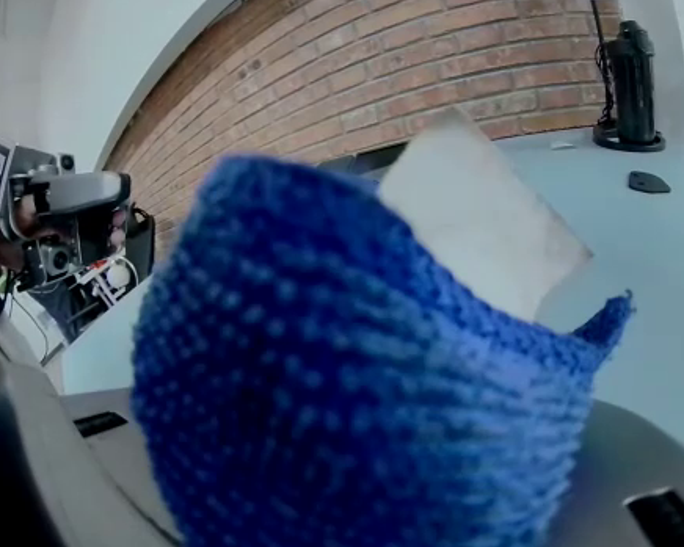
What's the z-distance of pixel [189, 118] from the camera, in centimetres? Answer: Looks like 81 cm.
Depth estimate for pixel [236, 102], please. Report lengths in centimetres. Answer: Its depth is about 69 cm.
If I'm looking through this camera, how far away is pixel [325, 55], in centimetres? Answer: Somewhere near 50 cm.
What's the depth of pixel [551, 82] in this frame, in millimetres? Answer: It's roughly 321 mm from the lens.
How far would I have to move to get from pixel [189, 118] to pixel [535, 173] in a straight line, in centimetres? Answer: Roughly 123 cm.
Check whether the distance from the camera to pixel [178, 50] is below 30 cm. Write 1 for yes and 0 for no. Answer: 0
